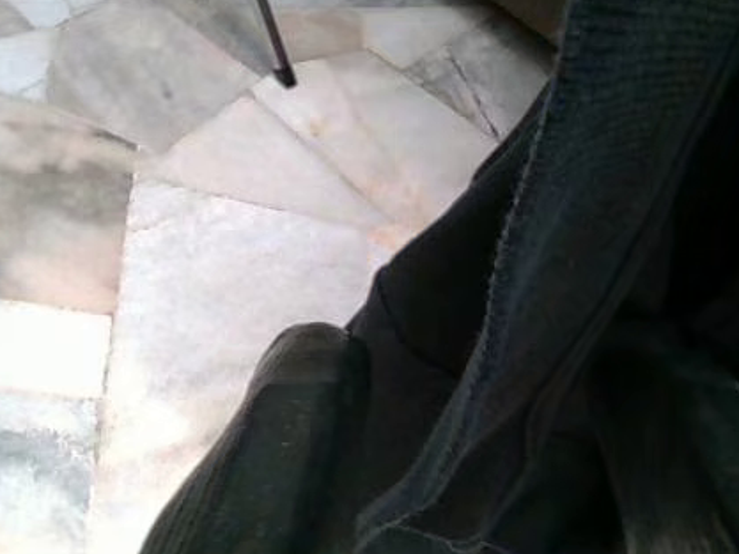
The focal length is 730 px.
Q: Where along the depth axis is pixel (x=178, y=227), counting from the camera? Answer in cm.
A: The depth is 94.1 centimeters.
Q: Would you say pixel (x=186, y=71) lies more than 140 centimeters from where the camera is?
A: no
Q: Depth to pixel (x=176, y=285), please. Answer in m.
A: It's roughly 0.892 meters from the lens.
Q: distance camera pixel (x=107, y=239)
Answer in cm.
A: Approximately 91.8 centimeters.
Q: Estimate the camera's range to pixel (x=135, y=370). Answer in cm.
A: Roughly 82.3 centimeters from the viewpoint.
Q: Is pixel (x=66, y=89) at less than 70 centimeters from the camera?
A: no
